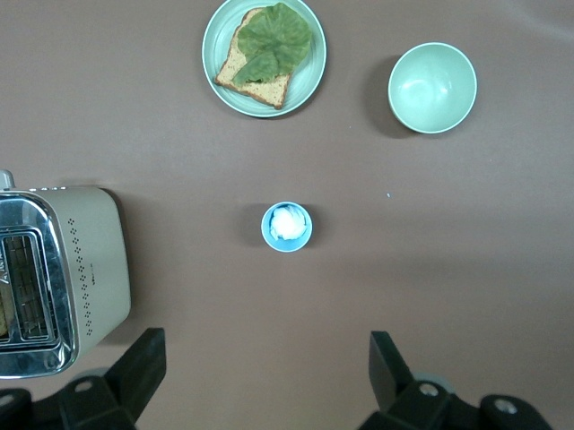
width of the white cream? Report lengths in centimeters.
5.7 cm
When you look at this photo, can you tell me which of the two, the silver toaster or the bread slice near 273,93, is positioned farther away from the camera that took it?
the bread slice
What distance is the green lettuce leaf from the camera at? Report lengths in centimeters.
54.3 cm
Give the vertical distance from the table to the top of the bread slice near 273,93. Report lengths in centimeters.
2.7 cm
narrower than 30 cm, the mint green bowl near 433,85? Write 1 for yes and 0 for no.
1
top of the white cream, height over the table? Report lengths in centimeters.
2.5 cm
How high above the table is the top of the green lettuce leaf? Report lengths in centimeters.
3.8 cm
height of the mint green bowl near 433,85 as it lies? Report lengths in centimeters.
4.1 cm
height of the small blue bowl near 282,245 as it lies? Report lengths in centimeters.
5.2 cm
